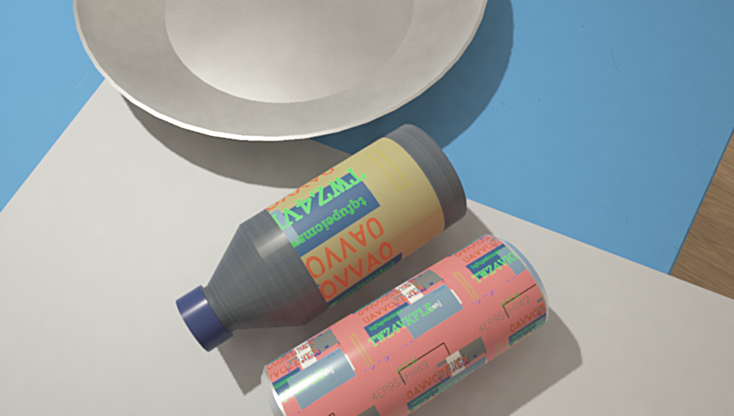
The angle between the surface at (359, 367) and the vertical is 90 degrees.
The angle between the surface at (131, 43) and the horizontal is 31 degrees.
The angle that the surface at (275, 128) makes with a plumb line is 55 degrees.
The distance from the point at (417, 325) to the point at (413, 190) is 64 mm.
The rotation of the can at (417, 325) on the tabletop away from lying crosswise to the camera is 31 degrees.
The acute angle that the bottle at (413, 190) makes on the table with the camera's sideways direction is 35 degrees.
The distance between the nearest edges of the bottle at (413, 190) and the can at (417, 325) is 7 mm.
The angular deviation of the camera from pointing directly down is 24 degrees.
